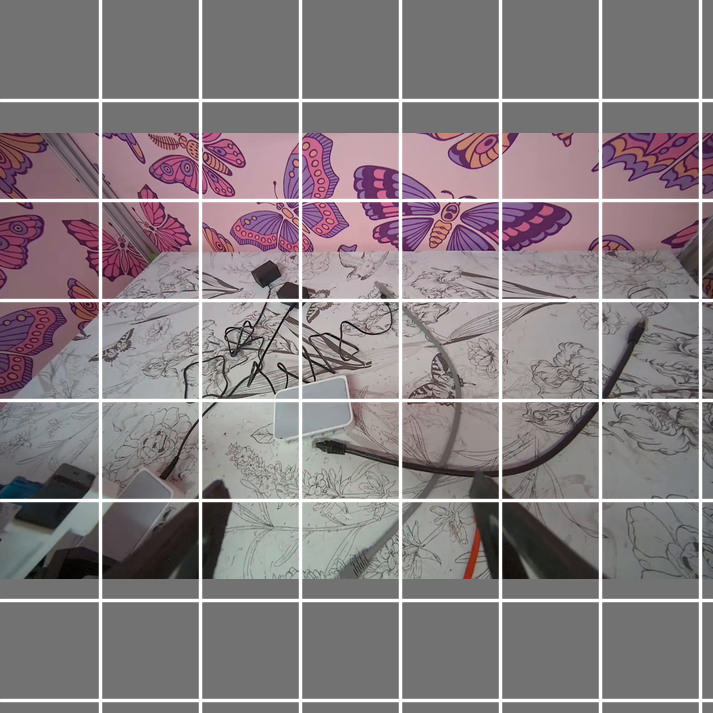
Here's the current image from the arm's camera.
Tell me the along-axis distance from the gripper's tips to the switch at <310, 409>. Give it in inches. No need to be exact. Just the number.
8
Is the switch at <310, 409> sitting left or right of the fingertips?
left
